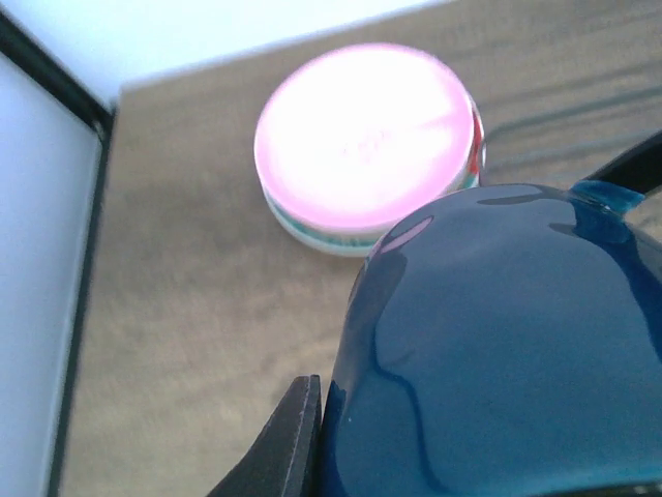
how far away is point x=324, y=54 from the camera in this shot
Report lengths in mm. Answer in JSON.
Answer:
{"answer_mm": 481}
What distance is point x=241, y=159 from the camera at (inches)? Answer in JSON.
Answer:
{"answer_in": 17.6}
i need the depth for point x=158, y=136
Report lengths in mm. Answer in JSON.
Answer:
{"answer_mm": 490}
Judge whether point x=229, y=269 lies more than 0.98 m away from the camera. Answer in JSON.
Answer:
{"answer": false}
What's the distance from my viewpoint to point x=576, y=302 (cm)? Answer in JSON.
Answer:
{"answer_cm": 6.5}
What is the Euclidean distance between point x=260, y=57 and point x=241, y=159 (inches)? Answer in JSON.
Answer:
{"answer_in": 6.0}
